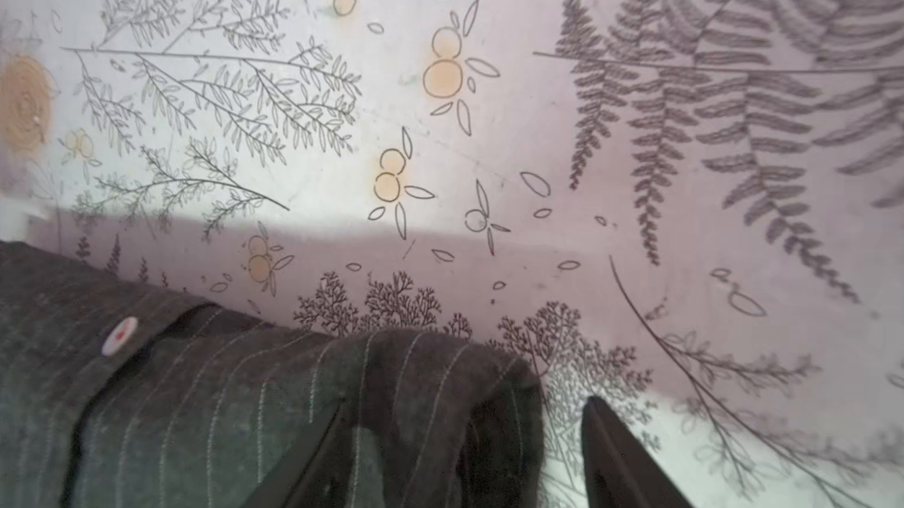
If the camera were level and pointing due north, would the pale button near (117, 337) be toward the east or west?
west
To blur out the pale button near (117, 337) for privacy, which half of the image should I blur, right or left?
left
